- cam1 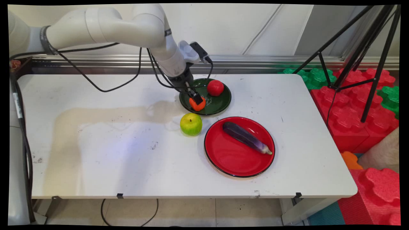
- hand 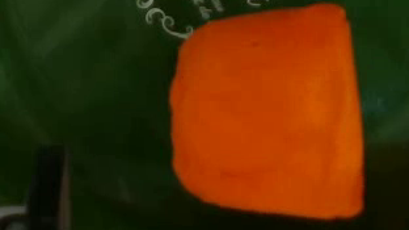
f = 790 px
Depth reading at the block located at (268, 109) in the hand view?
It's roughly 20.9 centimetres from the lens.
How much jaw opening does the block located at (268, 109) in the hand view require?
Something like 5.0 centimetres.
